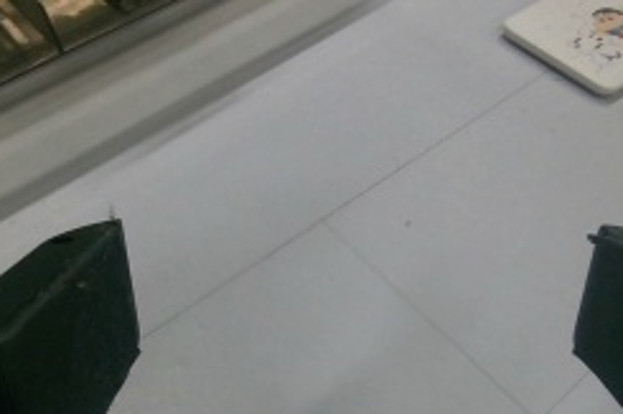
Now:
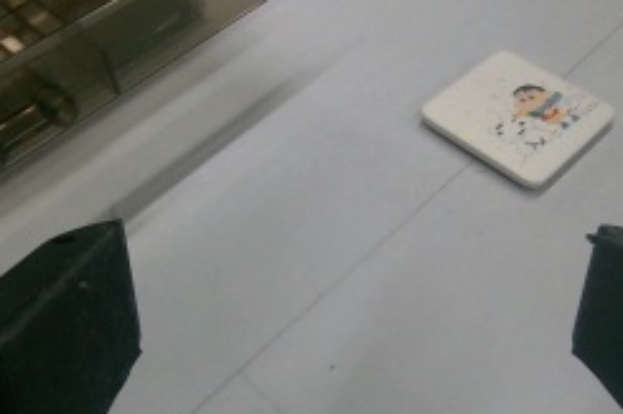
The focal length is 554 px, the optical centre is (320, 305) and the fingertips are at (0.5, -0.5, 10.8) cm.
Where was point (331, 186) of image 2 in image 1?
[414, 80]
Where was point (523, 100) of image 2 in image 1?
[602, 20]
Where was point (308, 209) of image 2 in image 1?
[391, 97]
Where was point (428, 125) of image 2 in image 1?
[508, 38]
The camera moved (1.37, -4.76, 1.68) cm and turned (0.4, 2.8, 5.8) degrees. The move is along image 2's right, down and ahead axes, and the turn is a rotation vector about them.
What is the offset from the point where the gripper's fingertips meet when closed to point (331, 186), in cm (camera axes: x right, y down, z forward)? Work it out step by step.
In image 1: (414, 80)
Lens distortion: small
Corrected for the turn = (414, 80) rotated by (-0.4, -2.8, -5.8) degrees = (363, 79)
Shift in y = 79 - 186 = -107 px
Pixels from centre = 79 - 305 = -226 px
Depth = (focal length · move down - pixels from centre · move ahead) / shift = (554 · (-4.76) - (-226) · 1.68) / (-107) = (-2637.04 - (-379.68)) / (-107) = -2257.36 / (-107) = 21.1 cm
Right of the camera = (x - centre x) · depth / focal length = (331 - 320) · 21.1 / 554 = 0.4 cm
Down from the camera = (y - centre y) · depth / focal length = (186 - 305) · 21.1 / 554 = -4.5 cm
Offset = (right, down, depth) - fingertips = (0.4, -4.5, 21.1) - (0.5, -0.5, 10.8) = (-0.1, -4.0, 10.3) cm
Would the fingertips close on that exact spot? no
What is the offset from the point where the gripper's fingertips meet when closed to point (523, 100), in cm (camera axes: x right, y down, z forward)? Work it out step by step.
In image 1: (602, 20)
Lens distortion: small
Corrected for the turn = (602, 20) rotated by (-0.4, -2.8, -5.8) degrees = (539, 6)
Shift in y = 6 - 100 = -94 px
Pixels from centre = 6 - 305 = -299 px
Depth = (focal length · move down - pixels from centre · move ahead) / shift = (554 · (-4.76) - (-299) · 1.68) / (-94) = (-2637.04 - (-502.32)) / (-94) = -2134.72 / (-94) = 22.7 cm
Right of the camera = (x - centre x) · depth / focal length = (523 - 320) · 22.7 / 554 = 8.3 cm
Down from the camera = (y - centre y) · depth / focal length = (100 - 305) · 22.7 / 554 = -8.4 cm
Offset = (right, down, depth) - fingertips = (8.3, -8.4, 22.7) - (0.5, -0.5, 10.8) = (7.8, -7.9, 11.9) cm
Would the fingertips close on that exact spot? no
